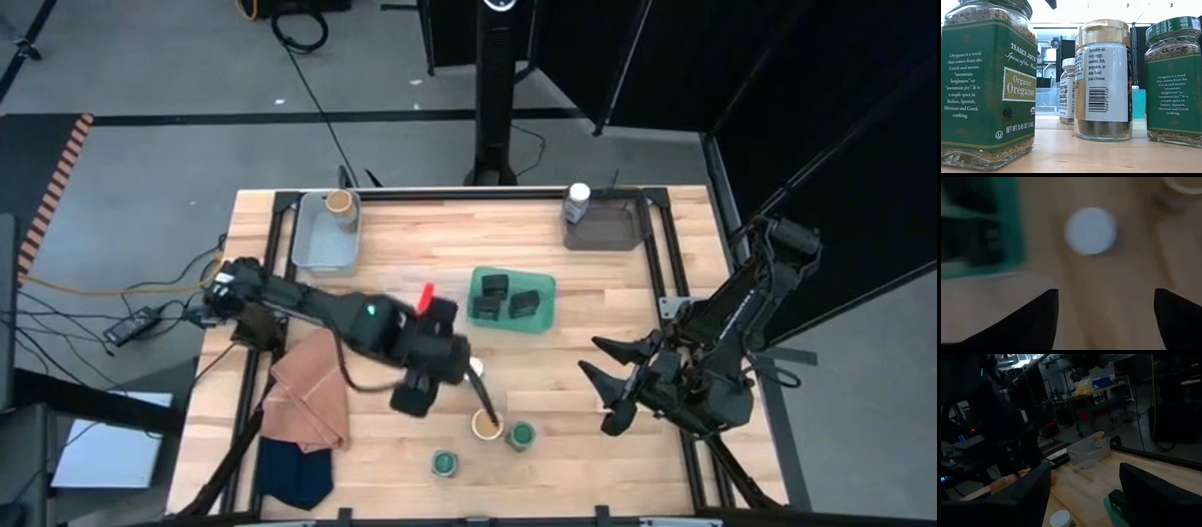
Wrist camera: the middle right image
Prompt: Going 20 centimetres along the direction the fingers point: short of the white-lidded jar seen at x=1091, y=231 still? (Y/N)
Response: N

